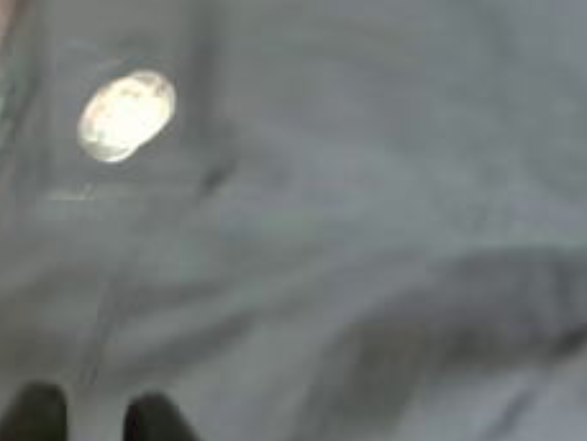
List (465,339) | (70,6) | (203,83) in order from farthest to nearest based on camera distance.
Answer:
(465,339) > (203,83) > (70,6)

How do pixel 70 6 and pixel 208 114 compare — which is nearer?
pixel 70 6

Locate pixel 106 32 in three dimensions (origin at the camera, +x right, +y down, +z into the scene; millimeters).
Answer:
(-42, -43, 182)

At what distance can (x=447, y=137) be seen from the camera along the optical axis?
0.24 m

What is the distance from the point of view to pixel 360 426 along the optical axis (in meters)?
0.25

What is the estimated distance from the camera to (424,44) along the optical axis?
0.23 metres

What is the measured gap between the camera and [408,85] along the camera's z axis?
22.9cm

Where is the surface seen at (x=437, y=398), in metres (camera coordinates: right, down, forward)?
(0.039, 0.050, 0.261)

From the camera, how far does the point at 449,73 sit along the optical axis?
9.24 inches

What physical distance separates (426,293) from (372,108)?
0.190ft

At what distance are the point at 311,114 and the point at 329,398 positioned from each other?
0.08m

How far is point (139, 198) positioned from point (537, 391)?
145 mm

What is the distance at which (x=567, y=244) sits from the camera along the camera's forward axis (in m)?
0.28

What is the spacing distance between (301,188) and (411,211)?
0.04 metres

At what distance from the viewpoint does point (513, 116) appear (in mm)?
248

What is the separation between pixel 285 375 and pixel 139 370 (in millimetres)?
43

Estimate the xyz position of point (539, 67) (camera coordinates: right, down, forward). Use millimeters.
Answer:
(66, -43, 249)

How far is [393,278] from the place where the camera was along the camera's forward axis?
24.4 cm

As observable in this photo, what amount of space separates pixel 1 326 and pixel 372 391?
0.11 m

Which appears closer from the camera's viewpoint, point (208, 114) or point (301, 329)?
point (208, 114)

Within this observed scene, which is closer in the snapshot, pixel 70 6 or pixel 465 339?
pixel 70 6

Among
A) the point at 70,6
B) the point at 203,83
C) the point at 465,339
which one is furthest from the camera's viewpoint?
the point at 465,339

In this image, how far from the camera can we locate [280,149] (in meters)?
0.21
